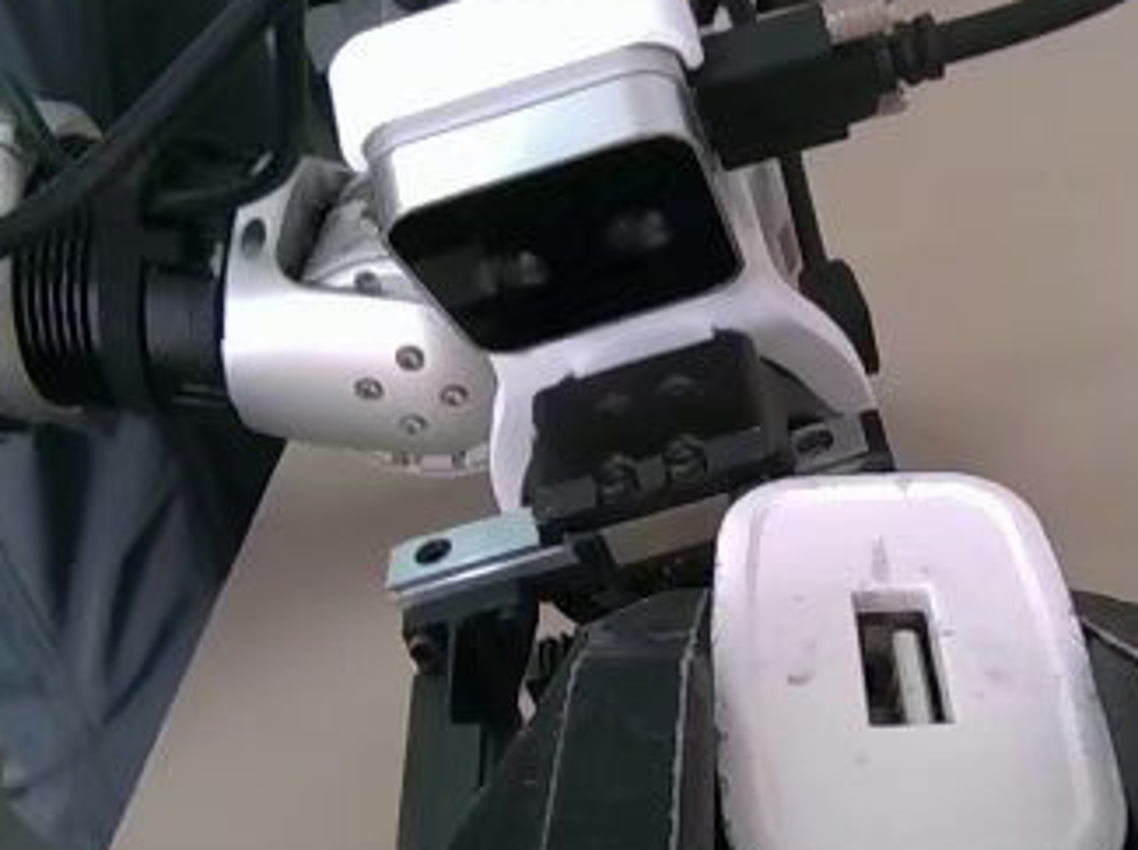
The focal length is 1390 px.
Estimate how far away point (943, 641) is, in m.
0.084
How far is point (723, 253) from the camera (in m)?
0.185
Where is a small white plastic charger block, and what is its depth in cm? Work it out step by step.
Location: (432, 61)
Edge pixels: (336, 108), (684, 0)
Size in pixels = sqrt((684 - 336)^2 + (108 - 0)^2) = 364 px
Real size ≈ 4.6 cm
Distance = focal length * real size / size in pixels = 1390 * 4.6 / 364 = 17.6 cm
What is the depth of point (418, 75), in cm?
17.0
